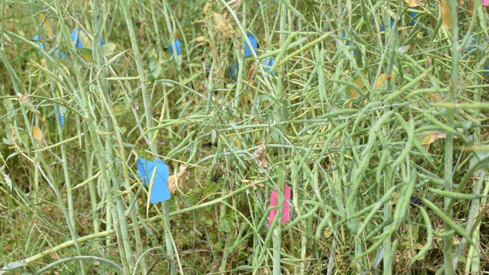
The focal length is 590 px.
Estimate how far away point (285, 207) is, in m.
0.959
